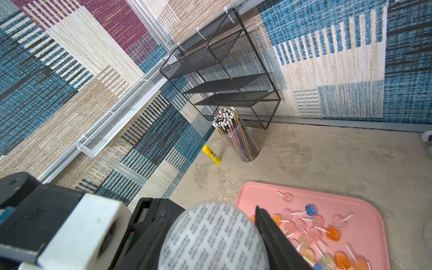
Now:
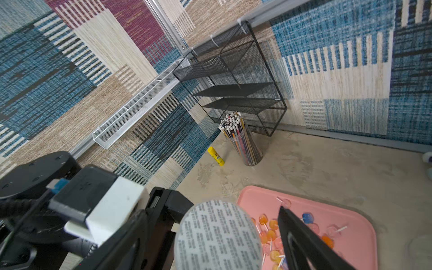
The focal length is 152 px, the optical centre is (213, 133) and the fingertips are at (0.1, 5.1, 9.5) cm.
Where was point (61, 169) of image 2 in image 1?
[16, 195]
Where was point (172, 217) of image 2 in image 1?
[163, 230]
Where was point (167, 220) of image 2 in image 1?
[158, 235]
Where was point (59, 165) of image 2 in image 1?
[12, 190]
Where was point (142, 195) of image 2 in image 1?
[118, 214]
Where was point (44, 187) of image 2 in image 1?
out of view
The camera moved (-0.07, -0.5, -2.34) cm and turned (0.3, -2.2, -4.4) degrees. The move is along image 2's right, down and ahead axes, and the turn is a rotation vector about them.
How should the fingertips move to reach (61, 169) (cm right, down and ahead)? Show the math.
Match in image 1: (16, 195)
Lens distortion: small
With the camera's turn undone = (16, 195) rotated by (-0.3, 2.2, 4.4) degrees = (27, 179)
Parallax in x = 27 − 61 = -34 px
Pixels from centre = 27 − 213 = -186 px
Depth = (focal length × move right − pixels from centre × move ahead) ÷ parallax = (152 × (-0.07) − (-186) × (-2.34)) ÷ (-34) = (-10.64 − 435.24) ÷ (-34) = -445.88 ÷ (-34) = 13.1 cm
Right of the camera ≈ -13.2 cm
Down from the camera ≈ 2.9 cm
From the fingertips = (right, down, depth) − fingertips = (-13.2, 2.9, 13.1) − (0.1, 5.1, 9.5) = (-13.3, -2.2, 3.6) cm
Would the fingertips close on that exact spot? no
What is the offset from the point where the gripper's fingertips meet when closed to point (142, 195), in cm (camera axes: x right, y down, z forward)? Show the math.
Match in image 1: (118, 214)
Lens distortion: small
With the camera's turn undone = (118, 214) rotated by (-0.3, 2.2, 4.4) degrees = (120, 206)
Parallax in x = 120 − 142 = -22 px
Pixels from centre = 120 − 213 = -93 px
Depth = (focal length × move right − pixels from centre × move ahead) ÷ parallax = (152 × (-0.07) − (-93) × (-2.34)) ÷ (-22) = (-10.64 − 217.62) ÷ (-22) = -228.26 ÷ (-22) = 10.4 cm
Right of the camera ≈ -4.9 cm
Down from the camera ≈ 4.0 cm
From the fingertips = (right, down, depth) − fingertips = (-4.9, 4.0, 10.4) − (0.1, 5.1, 9.5) = (-5.0, -1.1, 0.9) cm
Would the fingertips close on that exact spot? maybe
